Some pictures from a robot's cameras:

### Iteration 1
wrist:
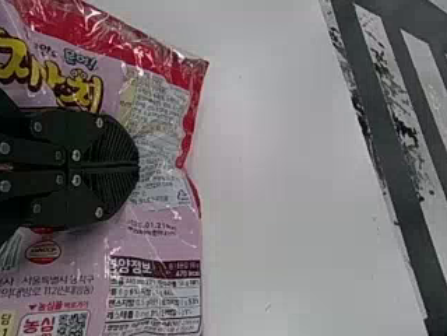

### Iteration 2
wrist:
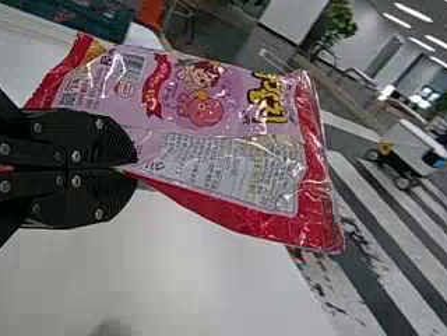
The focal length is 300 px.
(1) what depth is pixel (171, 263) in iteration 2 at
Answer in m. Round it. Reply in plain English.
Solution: The distance between the lens and pixel (171, 263) in iteration 2 is 0.4 m.
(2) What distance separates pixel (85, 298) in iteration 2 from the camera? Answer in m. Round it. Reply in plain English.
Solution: The camera sees pixel (85, 298) in iteration 2 at a depth of 0.3 m.
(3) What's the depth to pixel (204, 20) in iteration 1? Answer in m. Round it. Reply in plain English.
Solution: Relative to the camera, pixel (204, 20) in iteration 1 sits at a depth of 0.3 m.
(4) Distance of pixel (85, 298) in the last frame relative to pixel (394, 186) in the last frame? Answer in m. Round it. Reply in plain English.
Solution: Pixel (394, 186) in the last frame and pixel (85, 298) in the last frame sit about 4.4 m from each other.
